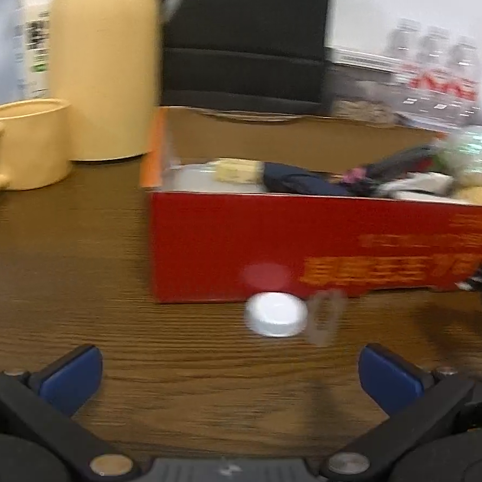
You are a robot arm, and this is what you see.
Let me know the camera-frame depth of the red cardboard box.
214 millimetres
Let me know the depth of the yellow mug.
345 millimetres
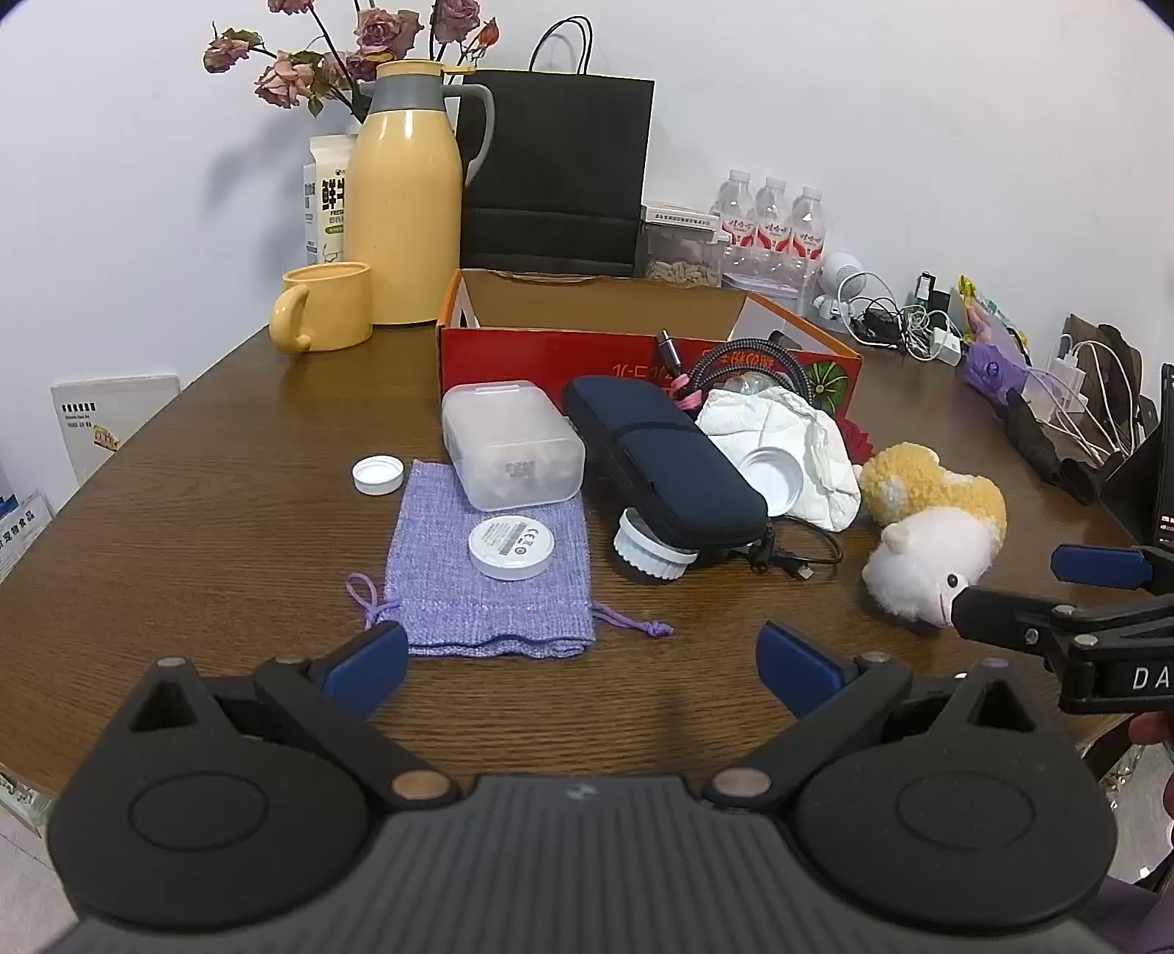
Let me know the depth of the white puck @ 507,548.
251 millimetres
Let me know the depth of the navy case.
262 millimetres
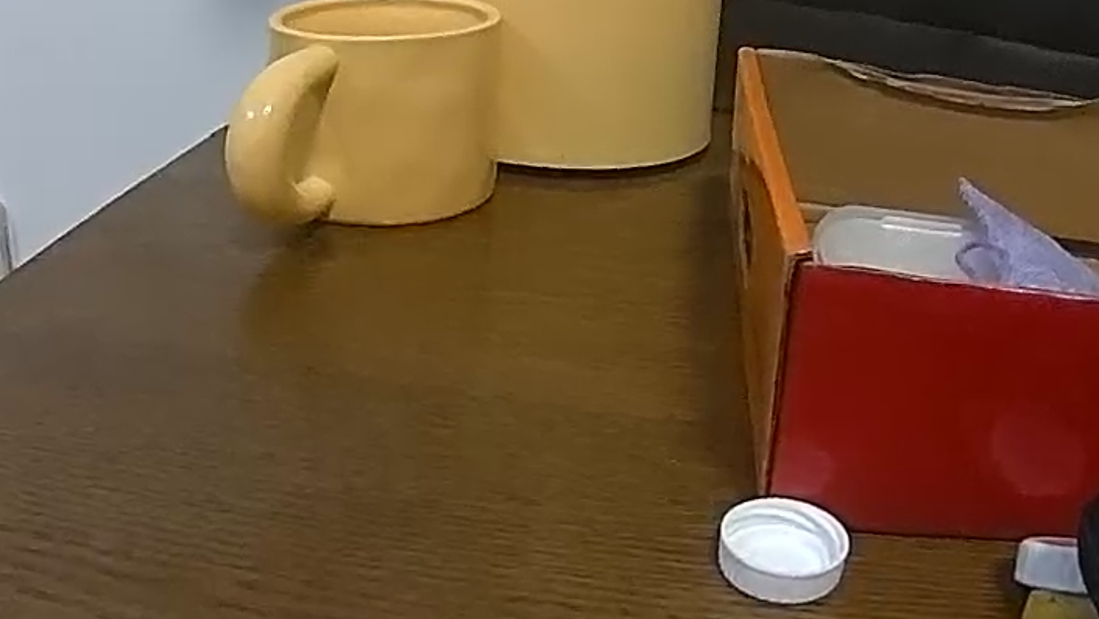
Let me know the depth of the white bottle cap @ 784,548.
265 millimetres
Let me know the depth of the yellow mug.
420 millimetres
